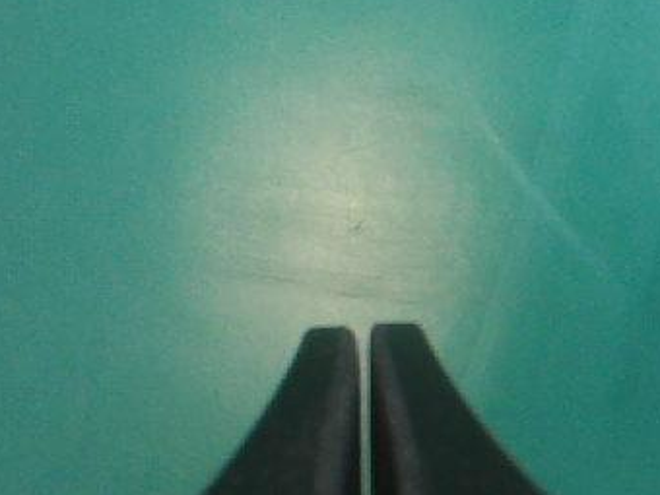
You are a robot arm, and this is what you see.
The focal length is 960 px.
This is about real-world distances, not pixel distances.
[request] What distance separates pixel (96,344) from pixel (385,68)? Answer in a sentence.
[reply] The vector from pixel (96,344) to pixel (385,68) has a length of 100 mm.
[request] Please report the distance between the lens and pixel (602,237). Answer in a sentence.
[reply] The camera is separated from pixel (602,237) by 191 mm.
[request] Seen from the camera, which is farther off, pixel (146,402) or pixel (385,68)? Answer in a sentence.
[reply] Checking pixel (146,402) against pixel (385,68), the farther from the camera turns out to be pixel (146,402).
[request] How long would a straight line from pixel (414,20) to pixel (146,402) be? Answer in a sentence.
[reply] The direct distance between pixel (414,20) and pixel (146,402) works out to 111 mm.
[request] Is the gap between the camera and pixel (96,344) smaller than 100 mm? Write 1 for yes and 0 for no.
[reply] 0
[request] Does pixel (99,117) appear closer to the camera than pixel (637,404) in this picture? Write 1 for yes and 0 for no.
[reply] 0
